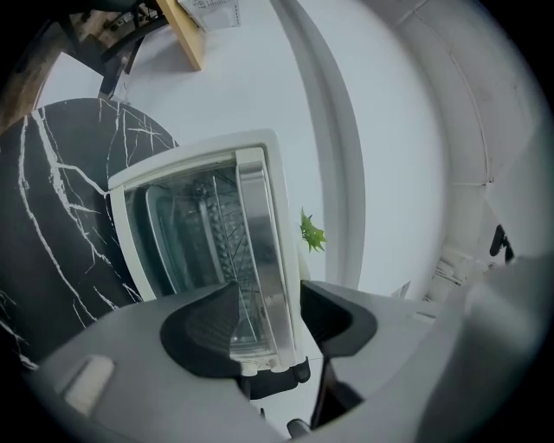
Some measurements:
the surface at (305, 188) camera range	0.686 metres.
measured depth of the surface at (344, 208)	0.746 metres.
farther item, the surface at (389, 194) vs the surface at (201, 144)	The surface at (389, 194).
